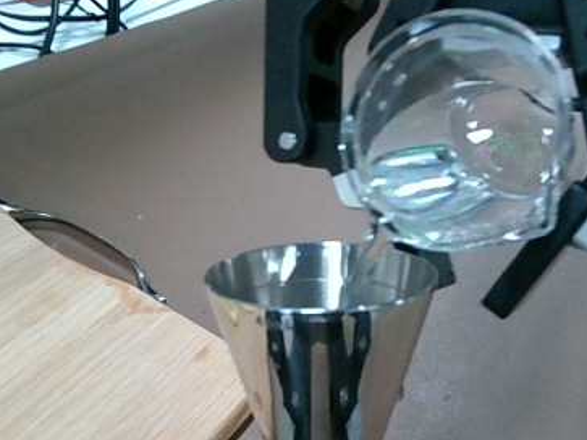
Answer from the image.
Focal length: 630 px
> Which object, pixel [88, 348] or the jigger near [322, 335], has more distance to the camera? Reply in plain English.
I'd go with pixel [88, 348].
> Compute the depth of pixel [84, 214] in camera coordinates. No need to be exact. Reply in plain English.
Roughly 354 mm from the viewpoint.
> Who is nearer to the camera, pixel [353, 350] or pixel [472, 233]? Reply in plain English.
Pixel [353, 350] is the nearer one.
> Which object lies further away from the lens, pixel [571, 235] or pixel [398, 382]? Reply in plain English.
The farther one is pixel [571, 235].
